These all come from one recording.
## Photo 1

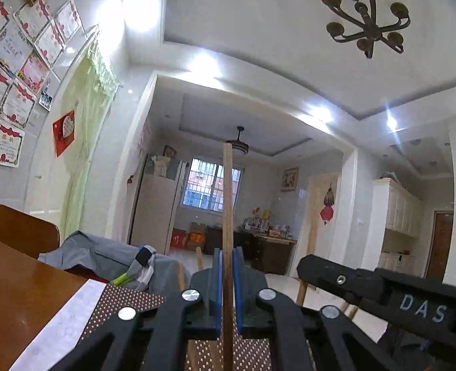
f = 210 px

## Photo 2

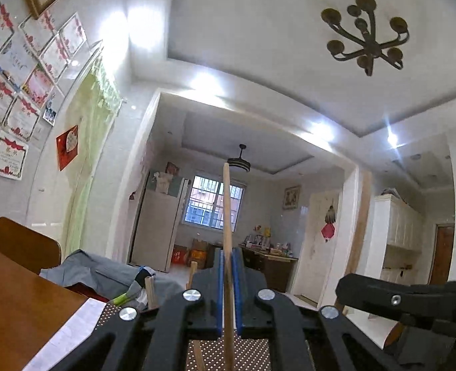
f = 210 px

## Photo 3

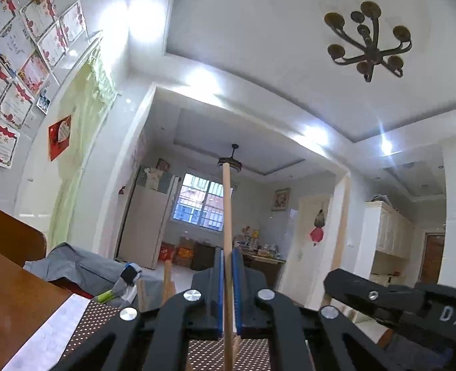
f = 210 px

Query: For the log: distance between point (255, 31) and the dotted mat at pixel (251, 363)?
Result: 2.08 meters
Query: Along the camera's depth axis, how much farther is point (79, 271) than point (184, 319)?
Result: 0.41 meters
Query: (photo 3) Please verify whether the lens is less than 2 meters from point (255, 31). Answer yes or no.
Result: Yes
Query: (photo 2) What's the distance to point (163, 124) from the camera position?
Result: 3.45 meters
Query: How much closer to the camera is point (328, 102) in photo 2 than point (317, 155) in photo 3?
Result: 0.78 meters
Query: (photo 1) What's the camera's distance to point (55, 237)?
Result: 0.52 meters
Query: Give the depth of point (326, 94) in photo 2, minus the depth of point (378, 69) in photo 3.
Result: 0.71 meters
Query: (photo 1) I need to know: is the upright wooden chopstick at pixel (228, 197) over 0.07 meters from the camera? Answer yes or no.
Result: Yes
